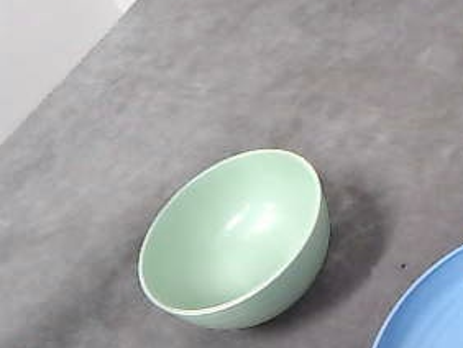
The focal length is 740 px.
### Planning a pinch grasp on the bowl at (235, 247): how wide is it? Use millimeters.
Approximately 131 mm.

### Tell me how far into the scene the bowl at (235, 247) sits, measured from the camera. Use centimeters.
Approximately 54.2 cm.

